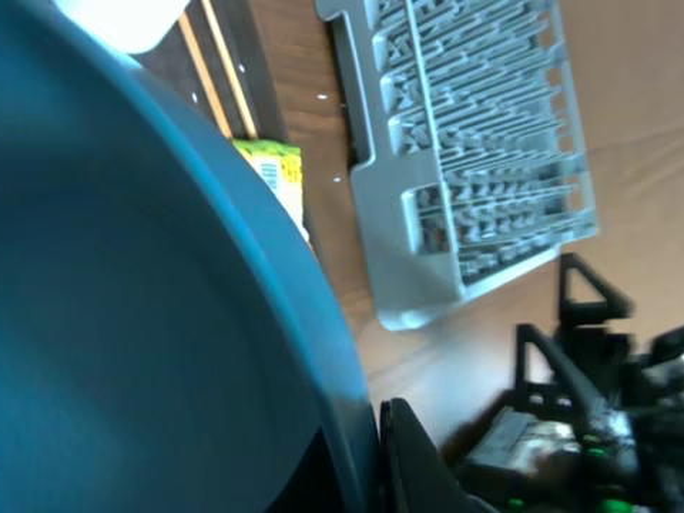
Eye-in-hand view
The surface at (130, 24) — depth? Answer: About 0.29 m
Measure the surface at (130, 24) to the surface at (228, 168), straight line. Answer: About 0.28 m
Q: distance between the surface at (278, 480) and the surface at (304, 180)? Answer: About 0.33 m
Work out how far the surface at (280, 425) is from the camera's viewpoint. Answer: About 0.12 m
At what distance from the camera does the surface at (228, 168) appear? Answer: About 0.07 m
